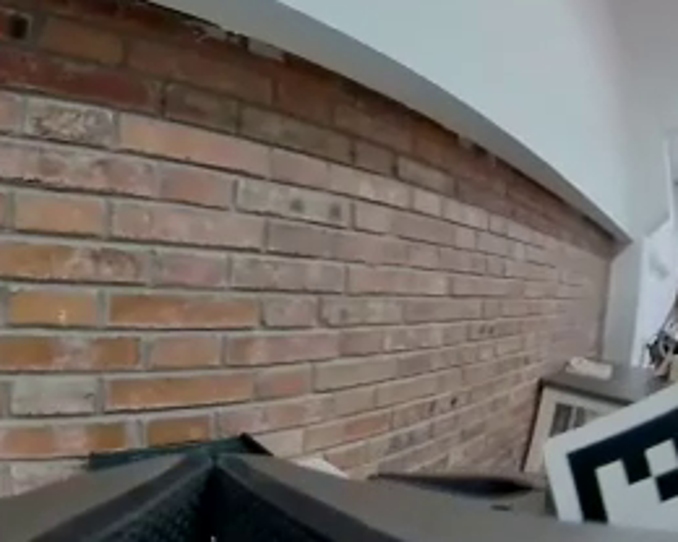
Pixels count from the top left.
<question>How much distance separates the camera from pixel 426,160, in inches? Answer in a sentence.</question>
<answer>From the lens, pixel 426,160 is about 36.0 in away.</answer>
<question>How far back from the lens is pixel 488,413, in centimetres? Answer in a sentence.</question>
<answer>Pixel 488,413 appears at a camera distance of 125.5 cm.</answer>
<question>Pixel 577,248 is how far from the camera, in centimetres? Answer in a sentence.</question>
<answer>Pixel 577,248 lies at roughly 186.2 cm from the camera.</answer>
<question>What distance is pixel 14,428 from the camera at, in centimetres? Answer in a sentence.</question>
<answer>Pixel 14,428 is at a depth of 36.1 cm.</answer>
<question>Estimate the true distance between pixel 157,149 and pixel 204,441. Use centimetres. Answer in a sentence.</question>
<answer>The distance of pixel 157,149 from pixel 204,441 is about 44.6 cm.</answer>
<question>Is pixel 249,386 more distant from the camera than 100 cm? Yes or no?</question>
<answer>no</answer>
